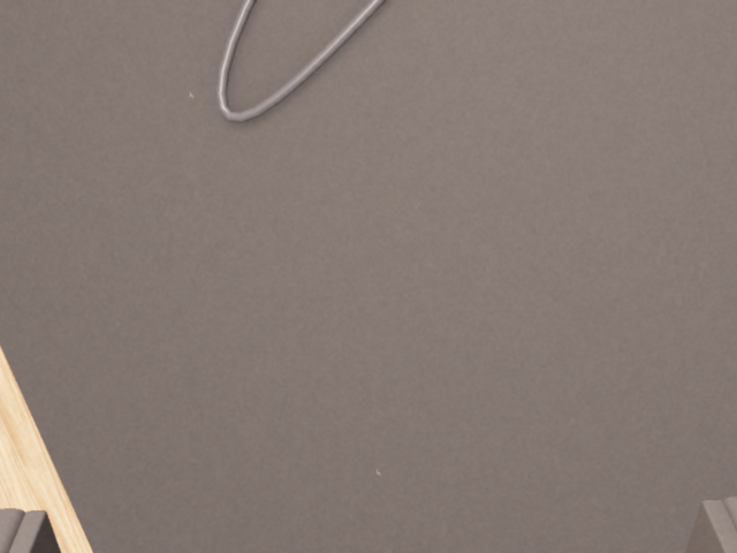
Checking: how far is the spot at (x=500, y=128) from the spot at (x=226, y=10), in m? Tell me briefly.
Estimated: 0.131m.
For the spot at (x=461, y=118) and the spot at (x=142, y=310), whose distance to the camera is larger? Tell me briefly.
The spot at (x=142, y=310), I'd say.
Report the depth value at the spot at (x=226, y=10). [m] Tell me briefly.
Close to 0.347m.
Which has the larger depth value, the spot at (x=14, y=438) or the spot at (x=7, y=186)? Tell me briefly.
Farther: the spot at (x=14, y=438)
